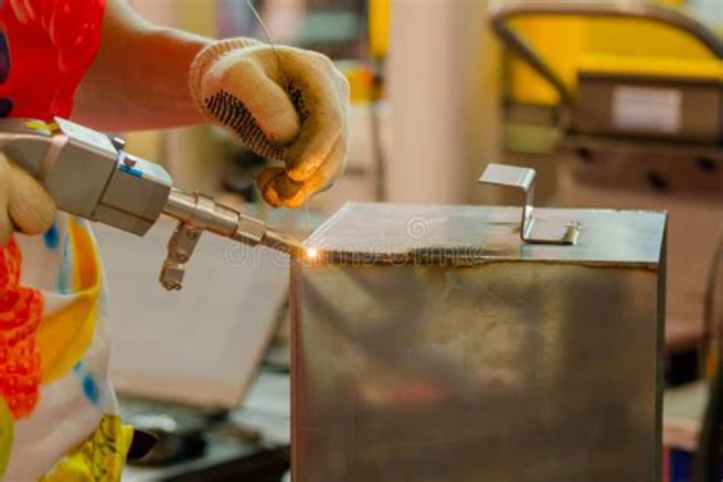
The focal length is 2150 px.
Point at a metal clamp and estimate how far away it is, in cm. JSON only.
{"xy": [528, 218], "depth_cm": 171.8}
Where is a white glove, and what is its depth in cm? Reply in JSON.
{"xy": [278, 113], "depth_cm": 172.2}
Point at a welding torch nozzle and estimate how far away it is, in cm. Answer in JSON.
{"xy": [228, 221], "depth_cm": 168.1}
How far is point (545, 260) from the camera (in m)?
1.619
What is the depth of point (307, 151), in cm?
173.5
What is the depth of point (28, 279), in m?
1.782
